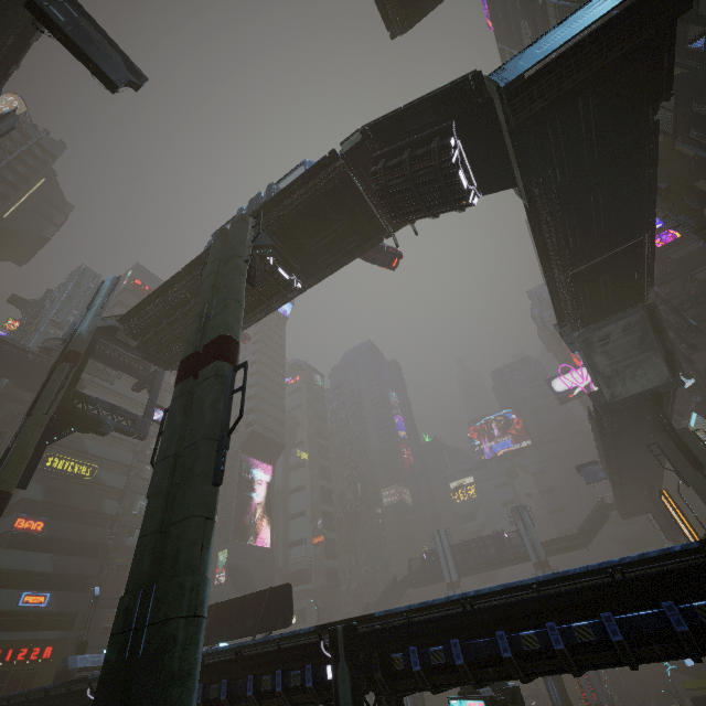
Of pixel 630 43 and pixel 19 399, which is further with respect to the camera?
pixel 19 399

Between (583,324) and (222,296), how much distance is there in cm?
2310

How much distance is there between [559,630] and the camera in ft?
29.7

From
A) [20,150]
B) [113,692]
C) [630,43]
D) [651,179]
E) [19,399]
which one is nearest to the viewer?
[113,692]

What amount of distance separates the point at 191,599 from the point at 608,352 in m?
28.8

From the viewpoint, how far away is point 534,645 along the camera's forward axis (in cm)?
916

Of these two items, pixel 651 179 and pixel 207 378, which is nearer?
pixel 207 378

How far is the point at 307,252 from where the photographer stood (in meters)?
20.5

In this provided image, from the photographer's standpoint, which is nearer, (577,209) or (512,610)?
(512,610)

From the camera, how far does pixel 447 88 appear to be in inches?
547

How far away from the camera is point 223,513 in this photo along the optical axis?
57.0m

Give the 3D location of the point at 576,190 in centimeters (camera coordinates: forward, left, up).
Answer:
(1647, -1042, 759)

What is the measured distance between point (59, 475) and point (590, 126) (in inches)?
2073

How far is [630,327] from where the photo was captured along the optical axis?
2452cm

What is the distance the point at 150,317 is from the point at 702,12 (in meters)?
31.9

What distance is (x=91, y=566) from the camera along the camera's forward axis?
120ft

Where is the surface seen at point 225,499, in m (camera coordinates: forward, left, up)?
(58.44, 21.09, -24.20)

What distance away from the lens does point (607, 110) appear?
1409cm

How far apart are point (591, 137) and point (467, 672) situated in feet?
64.8

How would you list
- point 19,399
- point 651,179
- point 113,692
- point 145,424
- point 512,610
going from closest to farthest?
point 113,692, point 512,610, point 651,179, point 145,424, point 19,399

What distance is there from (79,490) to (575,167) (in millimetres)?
51948

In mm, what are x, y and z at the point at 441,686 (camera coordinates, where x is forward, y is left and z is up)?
(10312, -2594, -9749)

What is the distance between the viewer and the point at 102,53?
14.8 meters
